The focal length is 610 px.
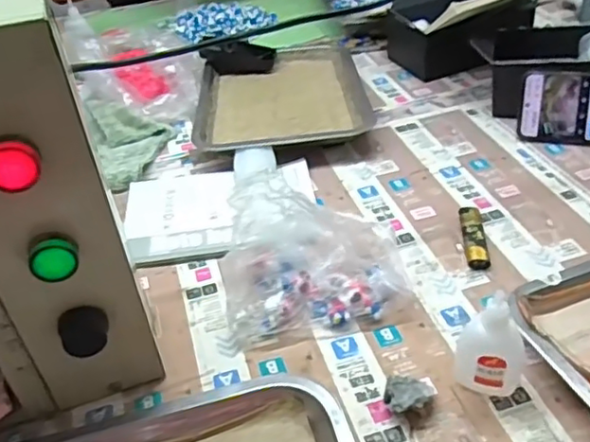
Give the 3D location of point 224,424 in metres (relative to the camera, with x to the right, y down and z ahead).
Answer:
(-0.049, 0.143, 0.424)

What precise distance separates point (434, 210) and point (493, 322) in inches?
8.52

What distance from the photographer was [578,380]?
1.350 ft

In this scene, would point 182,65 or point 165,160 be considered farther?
point 182,65

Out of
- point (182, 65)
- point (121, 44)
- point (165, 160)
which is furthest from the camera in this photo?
point (121, 44)

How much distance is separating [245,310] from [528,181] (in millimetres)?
341

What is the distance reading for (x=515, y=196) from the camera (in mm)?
616

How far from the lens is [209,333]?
0.500 m

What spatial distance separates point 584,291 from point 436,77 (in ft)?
1.306

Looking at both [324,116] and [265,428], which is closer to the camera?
[265,428]

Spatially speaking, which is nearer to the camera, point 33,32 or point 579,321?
point 33,32

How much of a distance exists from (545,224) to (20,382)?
0.470m

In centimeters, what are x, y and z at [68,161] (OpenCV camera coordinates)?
(-12.8, -3.4, 34.4)

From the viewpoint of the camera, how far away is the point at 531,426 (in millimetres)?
414

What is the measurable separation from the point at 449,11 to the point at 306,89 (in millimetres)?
207

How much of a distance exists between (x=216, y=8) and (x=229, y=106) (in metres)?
0.334

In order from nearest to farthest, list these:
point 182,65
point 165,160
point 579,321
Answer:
1. point 579,321
2. point 165,160
3. point 182,65

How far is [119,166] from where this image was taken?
68.0 centimetres

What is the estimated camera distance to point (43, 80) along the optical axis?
0.314m

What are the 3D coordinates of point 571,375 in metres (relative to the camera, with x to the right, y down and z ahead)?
(0.190, 0.106, 0.415)

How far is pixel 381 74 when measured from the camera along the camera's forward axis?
0.844 metres

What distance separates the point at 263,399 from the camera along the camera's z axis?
1.430 feet

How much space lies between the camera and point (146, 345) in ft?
1.465
